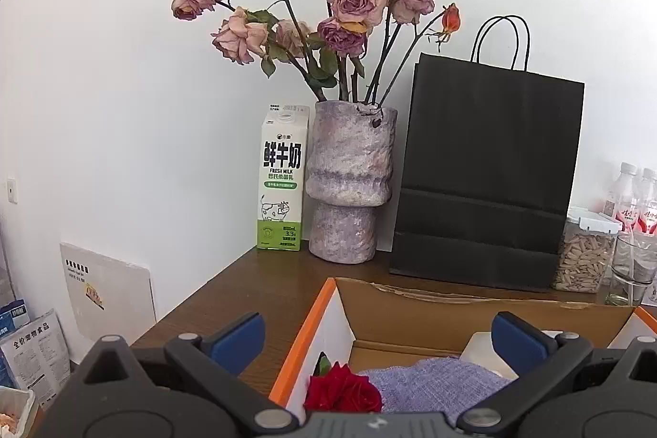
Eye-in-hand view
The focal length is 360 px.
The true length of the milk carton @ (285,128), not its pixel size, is twenty-three centimetres.
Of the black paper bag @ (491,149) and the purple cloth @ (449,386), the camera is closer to the purple cloth.
